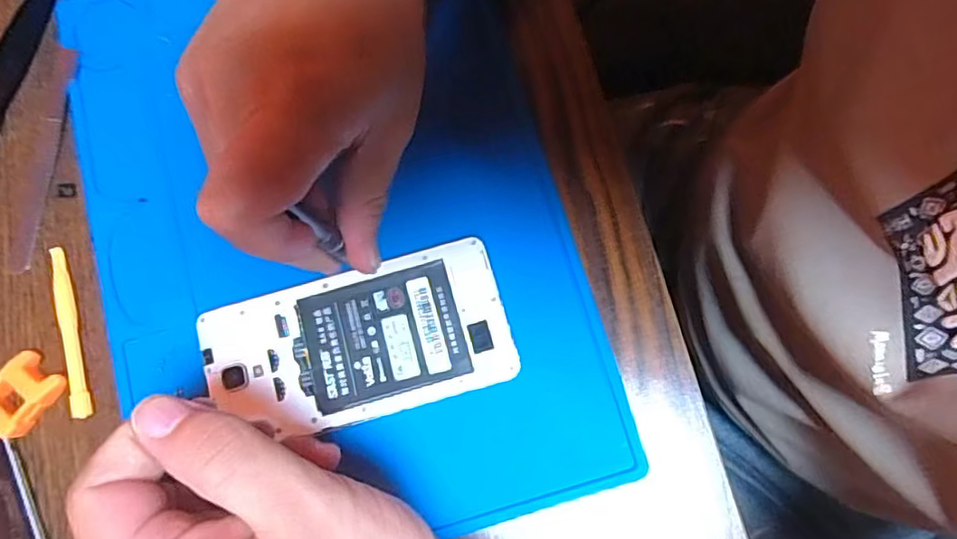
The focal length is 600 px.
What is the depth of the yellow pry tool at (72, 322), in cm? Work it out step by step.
Edges: (58, 246), (83, 419)
Physical size across the view: about 8.5 cm
Size in pixels = sqrt((83 - 58)^2 + (419 - 246)^2) = 175 px
Distance from the camera = focal length * physical size / size in pixels = 600 * 8.5 / 175 = 29.1 cm
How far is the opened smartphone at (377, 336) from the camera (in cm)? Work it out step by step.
Edges: (208, 389), (504, 305)
Physical size across the view: about 14.4 cm
Size in pixels = sqrt((504 - 208)^2 + (389 - 305)^2) = 308 px
Distance from the camera = focal length * physical size / size in pixels = 600 * 14.4 / 308 = 28.1 cm
